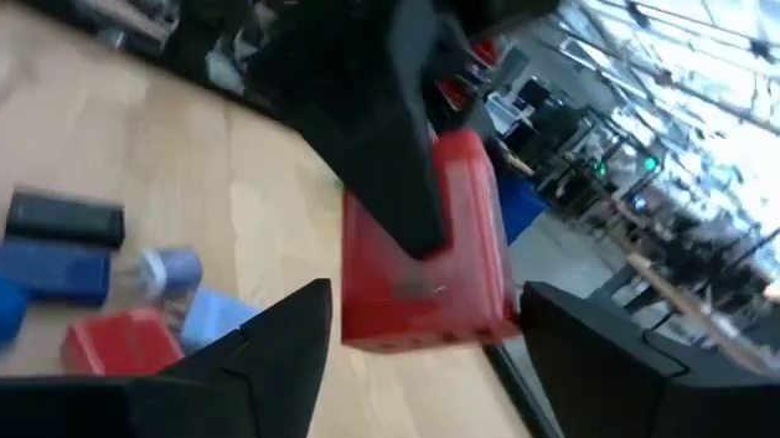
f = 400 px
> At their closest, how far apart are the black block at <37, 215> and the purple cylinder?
2.6cm
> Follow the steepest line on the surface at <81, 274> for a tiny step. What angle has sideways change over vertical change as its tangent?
86°
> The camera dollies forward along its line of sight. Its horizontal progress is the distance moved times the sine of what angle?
66°
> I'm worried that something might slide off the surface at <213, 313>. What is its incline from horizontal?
1°
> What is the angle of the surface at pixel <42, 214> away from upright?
88°
